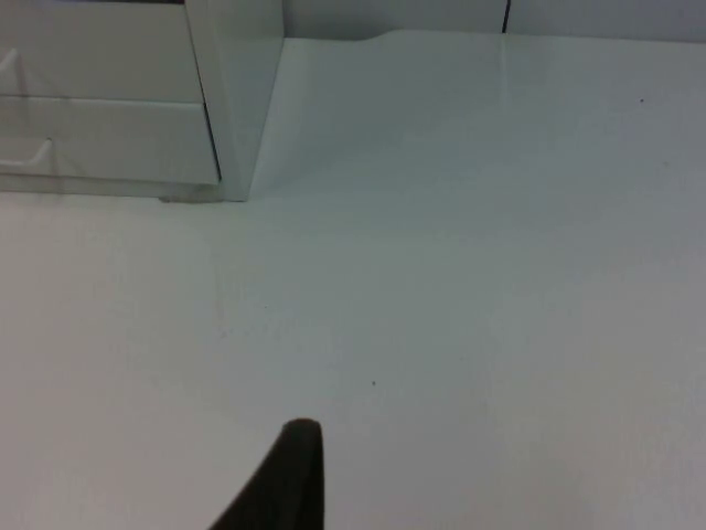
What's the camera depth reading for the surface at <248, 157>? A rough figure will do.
22 inches
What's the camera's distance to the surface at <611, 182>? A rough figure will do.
22 inches
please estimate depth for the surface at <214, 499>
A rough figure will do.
15 inches
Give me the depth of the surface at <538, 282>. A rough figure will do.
19 inches
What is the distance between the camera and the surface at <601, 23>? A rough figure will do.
27 inches
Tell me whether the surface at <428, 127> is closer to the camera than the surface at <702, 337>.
no
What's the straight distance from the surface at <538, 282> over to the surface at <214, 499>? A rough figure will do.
11 inches
